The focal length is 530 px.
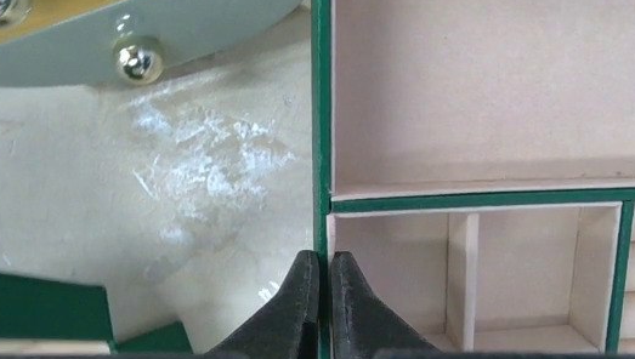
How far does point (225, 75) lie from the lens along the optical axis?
0.983ft

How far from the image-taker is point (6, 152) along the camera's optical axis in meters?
0.345

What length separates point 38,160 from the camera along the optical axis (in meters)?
0.337

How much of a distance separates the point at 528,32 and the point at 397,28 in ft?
0.123

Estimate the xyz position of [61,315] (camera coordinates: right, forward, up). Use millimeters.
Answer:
(-112, 229, -60)

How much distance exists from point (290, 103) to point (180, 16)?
7.8 cm

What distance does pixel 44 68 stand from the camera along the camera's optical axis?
0.256 meters

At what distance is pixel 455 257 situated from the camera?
0.155 m

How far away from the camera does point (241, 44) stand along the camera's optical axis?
297 millimetres

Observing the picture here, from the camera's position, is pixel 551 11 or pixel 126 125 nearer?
pixel 551 11

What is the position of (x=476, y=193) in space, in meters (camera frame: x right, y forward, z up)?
(0.042, 0.140, -0.004)

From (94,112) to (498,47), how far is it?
10.11 inches

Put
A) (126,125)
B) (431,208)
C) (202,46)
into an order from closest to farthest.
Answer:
(431,208) → (202,46) → (126,125)

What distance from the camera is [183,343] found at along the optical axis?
0.292 metres

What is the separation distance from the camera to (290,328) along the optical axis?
0.088 m

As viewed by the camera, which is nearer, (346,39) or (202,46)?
(346,39)

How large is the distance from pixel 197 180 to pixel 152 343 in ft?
0.302
